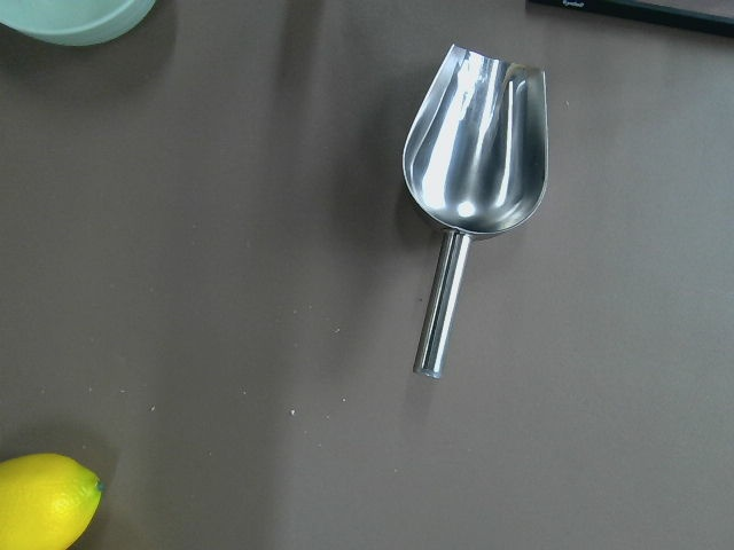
camera range to the metal scoop - 373 mm.
distance from camera to point (497, 196) - 365 mm.
point (531, 322) distance to camera - 386 mm.
